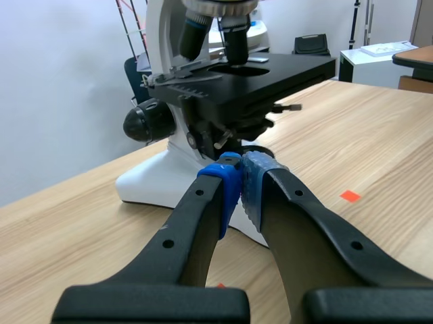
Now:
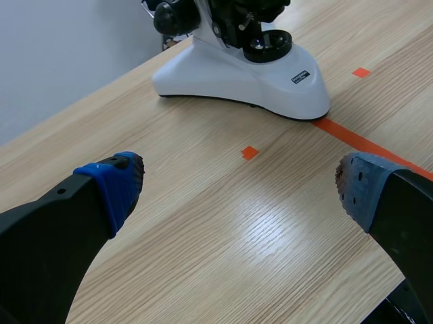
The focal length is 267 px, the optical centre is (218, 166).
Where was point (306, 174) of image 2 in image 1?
out of view
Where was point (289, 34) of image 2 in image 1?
[270, 151]
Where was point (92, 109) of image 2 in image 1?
[41, 208]
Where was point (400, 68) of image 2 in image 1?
[392, 195]
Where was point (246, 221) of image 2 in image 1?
out of view
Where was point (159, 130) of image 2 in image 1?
[111, 246]
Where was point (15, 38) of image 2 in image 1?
out of view
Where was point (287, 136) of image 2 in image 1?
[269, 273]
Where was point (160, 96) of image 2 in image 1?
[123, 201]
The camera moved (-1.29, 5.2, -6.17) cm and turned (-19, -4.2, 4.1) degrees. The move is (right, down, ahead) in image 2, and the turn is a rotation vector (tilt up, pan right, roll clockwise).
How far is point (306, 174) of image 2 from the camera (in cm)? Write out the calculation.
Match in image 1: out of view, so can't triangulate
Depth ≈ 30.9 cm
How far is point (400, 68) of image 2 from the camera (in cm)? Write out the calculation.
Match in image 1: (392, 195)
Lens distortion: small
Without the rotation = (392, 195) rotated by (19, 4.2, -4.1) degrees = (425, 90)
Shift in x = 425 - 400 = 25 px
Pixels from centre = 425 - 218 = 207 px
Depth = (focal length · move right - pixels from centre · move ahead) / shift = (267 · (-1.29) - 207 · (-6.17)) / 25 = (-344.43 - (-1277.19)) / 25 = 932.76 / 25 = 37.3 cm
